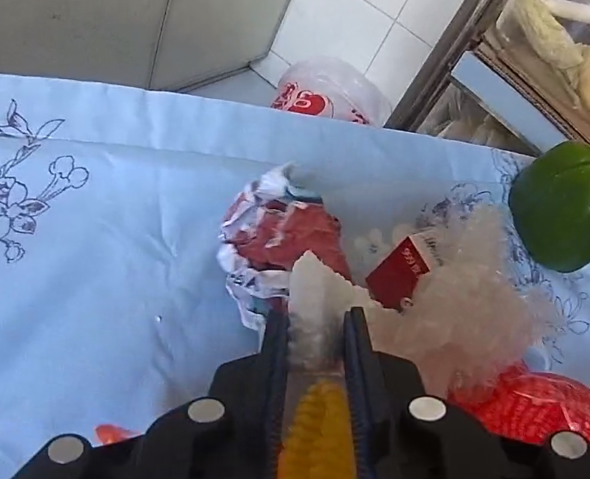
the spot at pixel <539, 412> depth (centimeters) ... 12.5
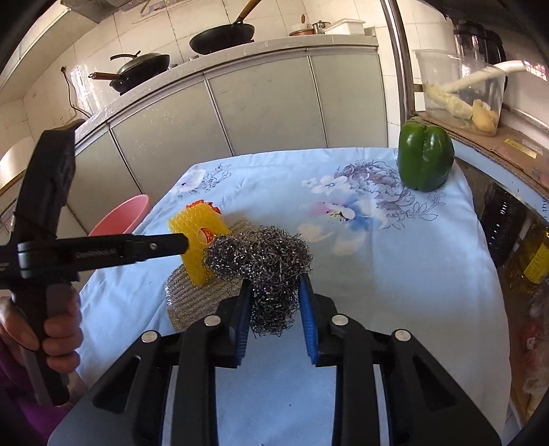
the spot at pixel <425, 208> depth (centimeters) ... 19.8
